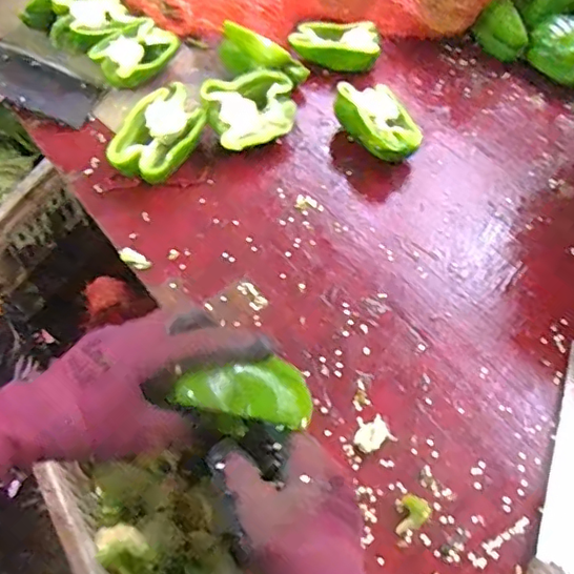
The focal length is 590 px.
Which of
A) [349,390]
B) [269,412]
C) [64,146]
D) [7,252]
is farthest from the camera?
[7,252]

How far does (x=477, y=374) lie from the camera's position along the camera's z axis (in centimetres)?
51.0

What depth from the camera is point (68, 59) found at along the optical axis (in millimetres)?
772

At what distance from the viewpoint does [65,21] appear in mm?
743

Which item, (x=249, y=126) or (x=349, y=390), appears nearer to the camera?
(x=349, y=390)

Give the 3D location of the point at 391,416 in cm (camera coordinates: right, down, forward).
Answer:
(8.6, 10.7, 48.5)

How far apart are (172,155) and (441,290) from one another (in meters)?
0.306

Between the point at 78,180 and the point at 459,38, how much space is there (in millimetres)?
521

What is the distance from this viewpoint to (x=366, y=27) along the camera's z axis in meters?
0.748

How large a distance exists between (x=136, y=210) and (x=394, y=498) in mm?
369

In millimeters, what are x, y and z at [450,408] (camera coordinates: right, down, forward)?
(137, 102, 491)

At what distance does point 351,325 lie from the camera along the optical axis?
0.532 meters

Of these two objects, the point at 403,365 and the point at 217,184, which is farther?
the point at 217,184

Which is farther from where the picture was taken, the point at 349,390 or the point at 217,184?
the point at 217,184

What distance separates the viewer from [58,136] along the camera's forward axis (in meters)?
0.703

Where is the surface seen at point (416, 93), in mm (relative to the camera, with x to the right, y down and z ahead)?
(160, -239, 722)

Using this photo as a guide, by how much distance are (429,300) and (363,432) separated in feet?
0.497

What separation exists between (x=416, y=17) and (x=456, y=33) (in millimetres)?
58

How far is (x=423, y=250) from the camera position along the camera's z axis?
0.578 meters

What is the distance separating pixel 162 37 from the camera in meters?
0.732

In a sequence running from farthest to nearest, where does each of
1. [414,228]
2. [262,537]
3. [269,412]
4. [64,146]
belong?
[64,146], [414,228], [269,412], [262,537]

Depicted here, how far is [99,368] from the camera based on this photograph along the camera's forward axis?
1.098ft

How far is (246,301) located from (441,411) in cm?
19.6
